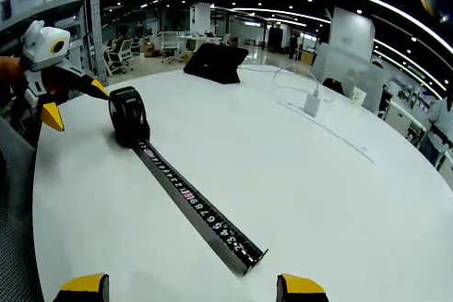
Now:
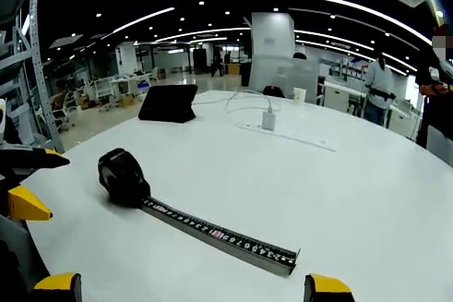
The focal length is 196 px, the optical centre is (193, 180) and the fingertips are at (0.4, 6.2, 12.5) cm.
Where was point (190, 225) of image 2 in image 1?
[167, 177]
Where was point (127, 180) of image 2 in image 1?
[127, 118]
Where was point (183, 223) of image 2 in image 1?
[161, 173]
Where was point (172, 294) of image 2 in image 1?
[116, 237]
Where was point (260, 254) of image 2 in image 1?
[220, 235]
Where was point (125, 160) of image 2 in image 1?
[130, 98]
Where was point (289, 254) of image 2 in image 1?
[253, 250]
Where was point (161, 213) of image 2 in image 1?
[148, 158]
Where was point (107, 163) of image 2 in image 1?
[113, 97]
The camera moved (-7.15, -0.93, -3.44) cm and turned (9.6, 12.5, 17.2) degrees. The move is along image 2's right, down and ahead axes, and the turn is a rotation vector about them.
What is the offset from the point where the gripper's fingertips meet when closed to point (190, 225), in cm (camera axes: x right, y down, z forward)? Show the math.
In image 1: (167, 177)
Lens distortion: small
Corrected for the turn = (167, 177) rotated by (-9.6, -12.5, -17.2) degrees = (127, 226)
Shift in x = 127 - 190 = -63 px
Pixels from centre = 127 - 193 = -66 px
Depth = (focal length × move right - pixels from centre × move ahead) / shift = (196 × (-7.15) - (-66) × (-3.44)) / (-63) = (-1401.4 - 227.04) / (-63) = -1628.44 / (-63) = 25.8 cm
Right of the camera ≈ -0.4 cm
Down from the camera ≈ 6.1 cm
From the fingertips = (right, down, depth) - fingertips = (-0.4, 6.1, 25.8) - (0.4, 6.2, 12.5) = (-0.8, -0.1, 13.3) cm
Is that point where the fingertips would close? no
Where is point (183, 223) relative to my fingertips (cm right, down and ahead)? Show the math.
In image 1: (161, 173)
Lens distortion: small
Corrected for the turn = (161, 173) rotated by (-9.6, -12.5, -17.2) degrees = (119, 224)
Shift in x = 119 - 183 = -64 px
Pixels from centre = 119 - 193 = -74 px
Depth = (focal length × move right - pixels from centre × move ahead) / shift = (196 × (-7.15) - (-74) × (-3.44)) / (-64) = (-1401.4 - 254.56) / (-64) = -1655.96 / (-64) = 25.9 cm
Right of the camera ≈ -1.4 cm
Down from the camera ≈ 5.9 cm
From the fingertips = (right, down, depth) - fingertips = (-1.4, 5.9, 25.9) - (0.4, 6.2, 12.5) = (-1.8, -0.3, 13.4) cm
Is that point where the fingertips would close? no
